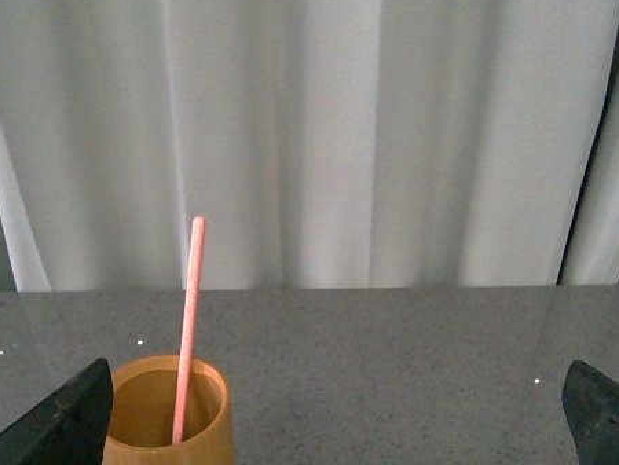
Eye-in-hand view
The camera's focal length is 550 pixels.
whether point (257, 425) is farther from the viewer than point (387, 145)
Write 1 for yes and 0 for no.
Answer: 0
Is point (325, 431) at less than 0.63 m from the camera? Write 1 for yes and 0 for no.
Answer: 1
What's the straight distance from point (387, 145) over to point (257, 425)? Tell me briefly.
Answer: Roughly 0.306 m.
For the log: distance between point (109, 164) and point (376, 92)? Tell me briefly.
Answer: roughly 0.302 m
